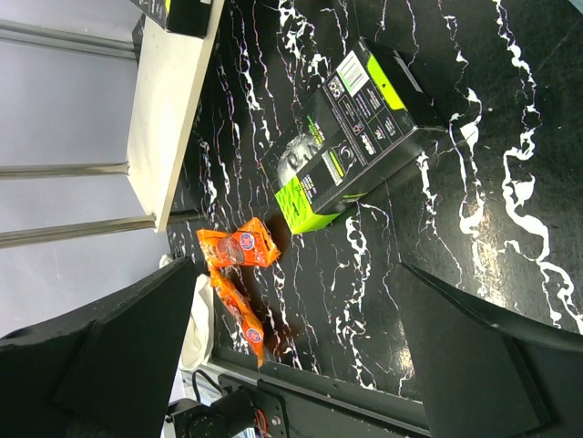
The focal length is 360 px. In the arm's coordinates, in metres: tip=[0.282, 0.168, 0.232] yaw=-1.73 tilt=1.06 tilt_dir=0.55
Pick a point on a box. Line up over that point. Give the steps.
Box: pixel (369, 120)
Spot straight below the gripper: (496, 220)
Offset right in the picture ≈ -0.085 m
Offset up in the picture ≈ 0.082 m
Picture right, in the arm's axes = (cos(yaw), sin(yaw)) = (cos(-1.73), sin(-1.73)) = (-0.159, -0.987)
Picture up, in the arm's axes = (-sin(yaw), cos(yaw)) = (0.987, -0.159)
Move = offset right · picture right + offset up · picture up = -0.085 · (-0.159, -0.987) + 0.082 · (0.987, -0.159) = (0.094, 0.071) m
New position = tip + move = (0.282, 0.168) + (0.094, 0.071) = (0.376, 0.239) m
Distance to move = √(0.094² + 0.071²) = 0.118 m
Lined up before the move (within 0.02 m)? 0.118 ≥ 0.02, so no
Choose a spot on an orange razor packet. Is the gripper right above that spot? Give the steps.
Orange razor packet: pixel (235, 303)
Spot straight below the gripper: (496, 220)
Offset right in the picture ≈ -0.370 m
Offset up in the picture ≈ -0.169 m
Picture right, in the arm's axes = (cos(yaw), sin(yaw)) = (cos(-1.73), sin(-1.73)) = (-0.159, -0.987)
Picture up, in the arm's axes = (-sin(yaw), cos(yaw)) = (0.987, -0.159)
Move = offset right · picture right + offset up · picture up = -0.370 · (-0.159, -0.987) + (-0.169) · (0.987, -0.159) = (-0.108, 0.392) m
New position = tip + move = (0.282, 0.168) + (-0.108, 0.392) = (0.174, 0.560) m
Distance to move = √((-0.108)² + 0.392²) = 0.407 m
Lined up (within 0.02 m)? 0.407 ≥ 0.02, so no
